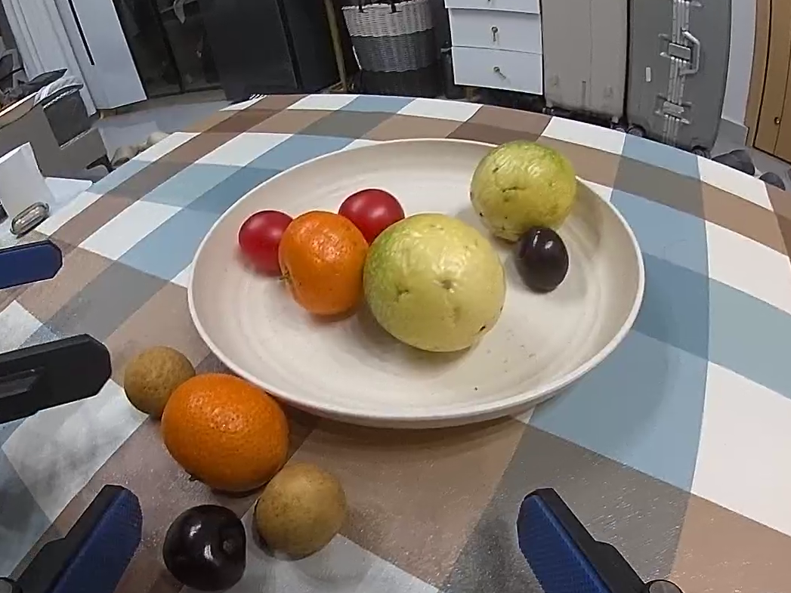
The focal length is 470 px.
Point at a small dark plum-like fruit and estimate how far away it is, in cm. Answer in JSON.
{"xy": [203, 541], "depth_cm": 13.1}
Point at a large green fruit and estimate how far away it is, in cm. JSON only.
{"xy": [434, 275], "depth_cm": 15.2}
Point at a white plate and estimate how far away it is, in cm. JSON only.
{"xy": [346, 370], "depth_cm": 19.2}
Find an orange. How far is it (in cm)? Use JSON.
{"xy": [224, 428], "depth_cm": 14.0}
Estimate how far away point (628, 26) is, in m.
1.01
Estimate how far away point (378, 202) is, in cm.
21.8
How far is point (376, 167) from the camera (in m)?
0.28
